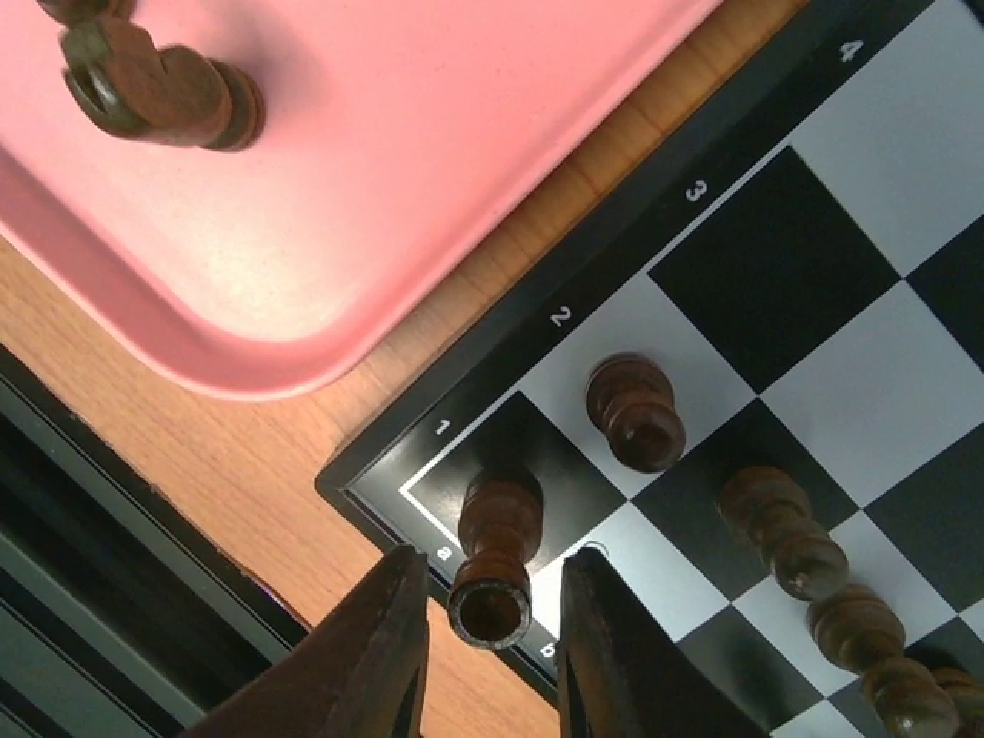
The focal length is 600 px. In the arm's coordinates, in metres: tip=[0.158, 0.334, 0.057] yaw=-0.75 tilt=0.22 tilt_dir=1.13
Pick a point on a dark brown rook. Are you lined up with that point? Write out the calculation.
Dark brown rook: at (495, 546)
Going straight down, the gripper lands at: (499, 581)
Gap right in the picture ≈ -0.001 m
Gap up in the picture ≈ 0.001 m
Picture right, in the arm's axes = (cos(yaw), sin(yaw)) = (cos(-0.75), sin(-0.75)) = (0.732, -0.682)
Picture up, in the arm's axes = (-sin(yaw), cos(yaw)) = (0.682, 0.732)
Move = gap right × picture right + gap up × picture up = -0.001 × (0.732, -0.682) + 0.001 × (0.682, 0.732) = (0.000, 0.001) m
Target = tip + move = (0.158, 0.334) + (0.000, 0.001) = (0.158, 0.335) m
Distance to move = √(0.000² + 0.001²) = 0.001 m
Lined up (within 0.02 m)? 0.001 < 0.02, so yes
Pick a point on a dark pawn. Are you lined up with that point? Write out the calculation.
Dark pawn: at (635, 412)
Going straight down, the gripper lands at: (499, 581)
Gap right in the picture ≈ 0.020 m
Gap up in the picture ≈ 0.028 m
Picture right, in the arm's axes = (cos(yaw), sin(yaw)) = (cos(-0.75), sin(-0.75)) = (0.732, -0.682)
Picture up, in the arm's axes = (-sin(yaw), cos(yaw)) = (0.682, 0.732)
Move = gap right × picture right + gap up × picture up = 0.020 × (0.732, -0.682) + 0.028 × (0.682, 0.732) = (0.034, 0.007) m
Target = tip + move = (0.158, 0.334) + (0.034, 0.007) = (0.192, 0.341) m
Distance to move = √(0.034² + 0.007²) = 0.035 m
Lined up (within 0.02 m)? 0.035 ≥ 0.02, so no
